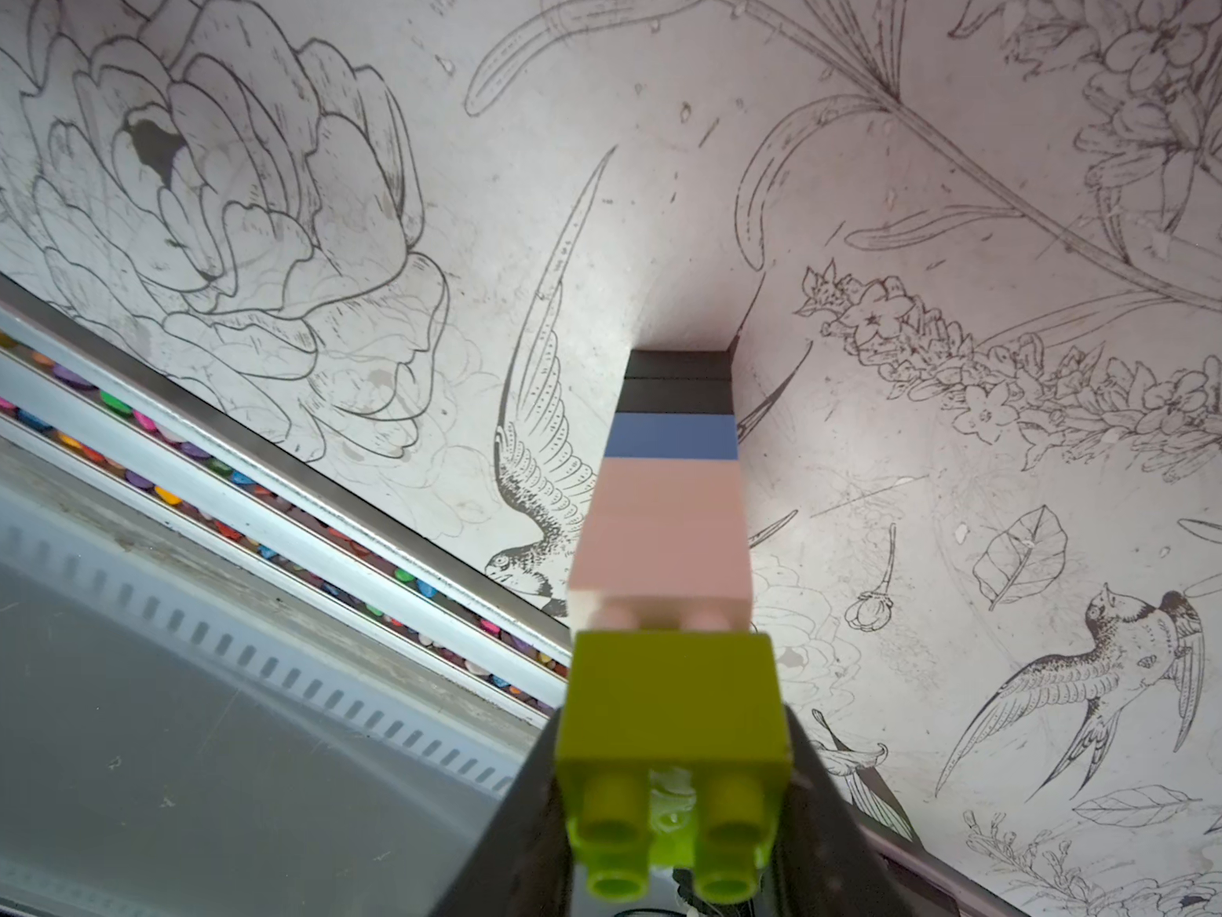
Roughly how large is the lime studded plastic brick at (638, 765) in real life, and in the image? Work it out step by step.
Actual size ≈ 2.9 cm
Edges: (555, 765), (790, 767)
Size in pixels = sqrt((790 - 555)^2 + (767 - 765)^2) = 235 px
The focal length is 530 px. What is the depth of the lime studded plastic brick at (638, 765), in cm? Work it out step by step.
Depth = focal length * actual size / size in pixels = 530 * 2.9 / 235 = 6.5 cm
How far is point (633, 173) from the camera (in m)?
0.14
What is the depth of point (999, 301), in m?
0.16
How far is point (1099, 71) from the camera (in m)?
0.13
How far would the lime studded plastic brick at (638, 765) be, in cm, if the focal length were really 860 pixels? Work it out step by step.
Depth = focal length * actual size / size in pixels = 860 * 2.9 / 235 = 10.6 cm
